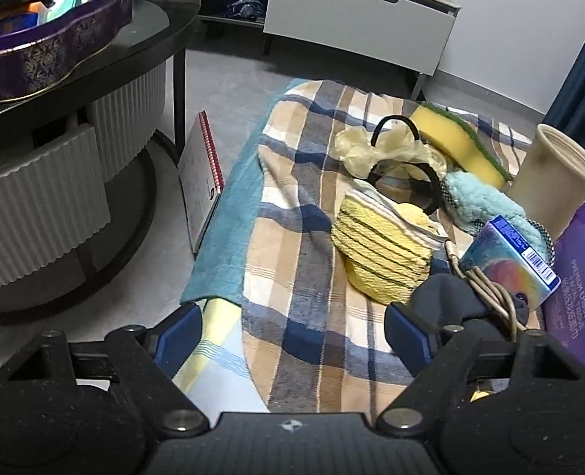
distant one of the spot at (205, 404), the spot at (60, 247): The spot at (60, 247).
the spot at (69, 208) / the spot at (273, 470) distance: 410 mm.
depth of the spot at (69, 208): 369 mm.
depth reading for the spot at (273, 470): 50 mm.
distance from camera to the spot at (136, 143): 525 mm.
more distant: the spot at (285, 385) or the spot at (216, 40): The spot at (216, 40).
